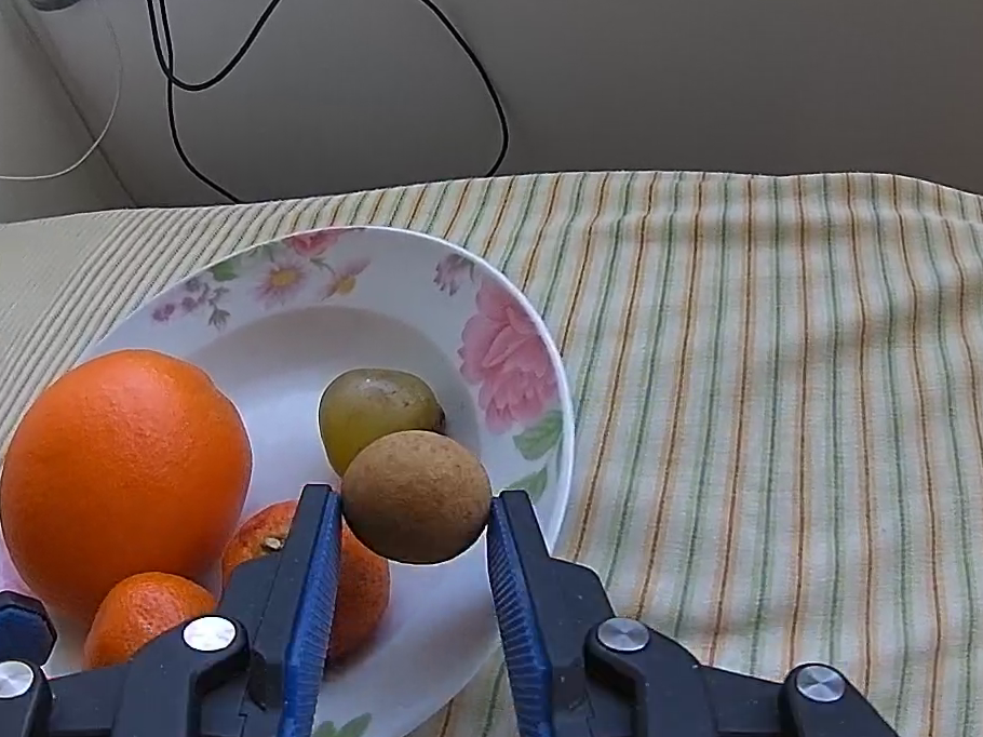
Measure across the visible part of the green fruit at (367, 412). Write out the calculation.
True size ≈ 3.1 cm
Edge pixels: (320, 433), (429, 386)
Apparent size = √((429 - 320)² + (433 - 386)²) = 119 px
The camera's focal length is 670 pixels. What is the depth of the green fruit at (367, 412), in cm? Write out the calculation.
Depth = focal length × true size / apparent size = 670 × 3.1 / 119 = 17.5 cm
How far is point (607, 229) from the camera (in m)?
0.226
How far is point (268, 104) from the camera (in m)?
0.507
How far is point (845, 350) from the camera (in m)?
0.161
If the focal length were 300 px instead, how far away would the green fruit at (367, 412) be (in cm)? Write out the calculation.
Depth = focal length × true size / apparent size = 300 × 3.1 / 119 = 7.8 cm
